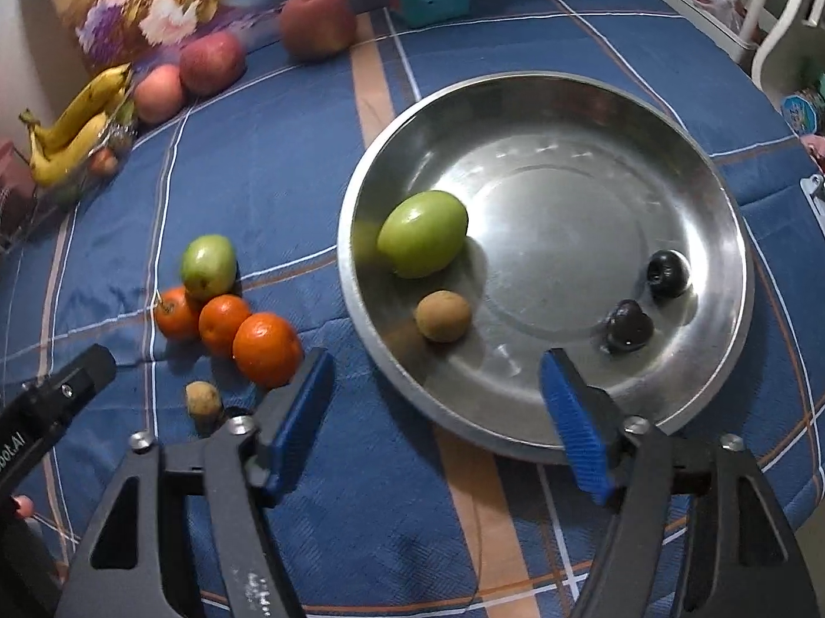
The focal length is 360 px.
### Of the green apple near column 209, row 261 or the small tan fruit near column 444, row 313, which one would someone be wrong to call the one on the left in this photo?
the small tan fruit

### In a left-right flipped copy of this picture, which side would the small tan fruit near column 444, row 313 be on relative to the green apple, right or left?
left

